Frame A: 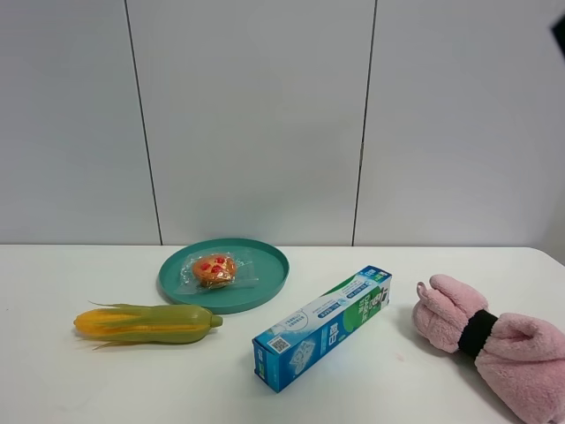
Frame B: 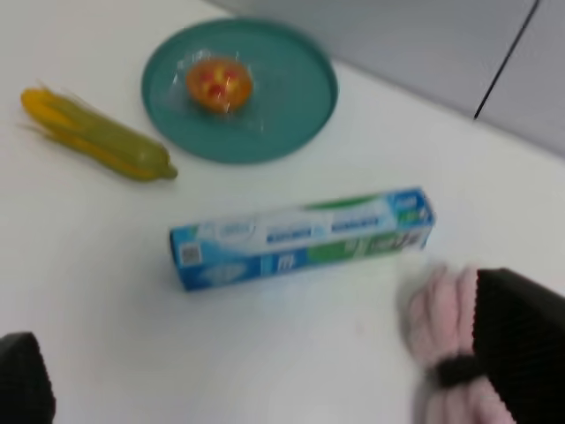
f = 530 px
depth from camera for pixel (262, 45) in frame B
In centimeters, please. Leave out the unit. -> 65.2
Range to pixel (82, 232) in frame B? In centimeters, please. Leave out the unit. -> 50.5
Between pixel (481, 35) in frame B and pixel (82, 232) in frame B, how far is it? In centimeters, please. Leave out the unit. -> 42.6
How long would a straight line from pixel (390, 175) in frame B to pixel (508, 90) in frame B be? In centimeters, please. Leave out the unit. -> 14.9
